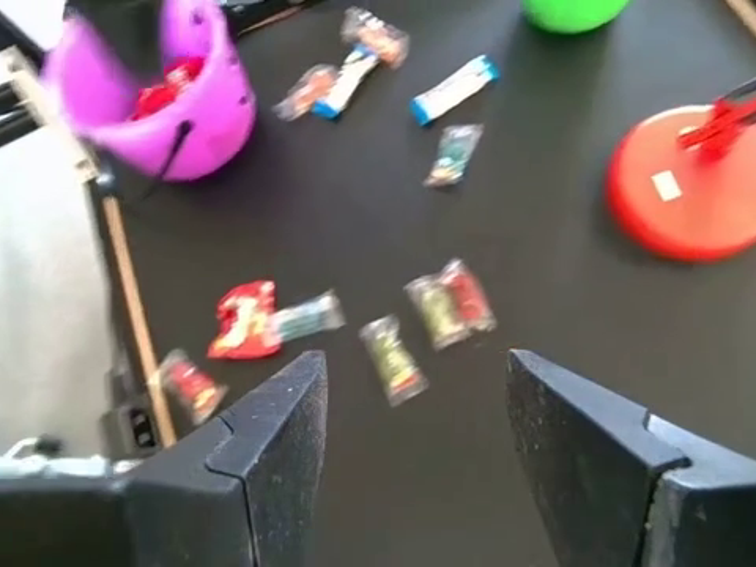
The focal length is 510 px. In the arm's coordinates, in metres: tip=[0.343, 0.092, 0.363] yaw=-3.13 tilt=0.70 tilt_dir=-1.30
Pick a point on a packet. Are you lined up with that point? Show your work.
Packet: at (405, 383)
Where the gripper would land, going straight down: (478, 430)
Offset right in the image ≈ -0.064 m
Offset up in the image ≈ 0.043 m
Image right, in the arm's axes = (cos(yaw), sin(yaw)) = (cos(-3.13), sin(-3.13)) = (-1.000, -0.012)
Image up, in the arm's axes = (-sin(yaw), cos(yaw)) = (0.012, -1.000)
Move = offset right × image right + offset up × image up = -0.064 × (-1.000, -0.012) + 0.043 × (0.012, -1.000) = (0.065, -0.042) m
Goal = tip + move = (0.343, 0.092) + (0.065, -0.042) = (0.408, 0.050) m
Length of the move = √(0.065² + (-0.042)²) = 0.077 m
Lined up (within 0.02 m)? 0.077 ≥ 0.02, so no
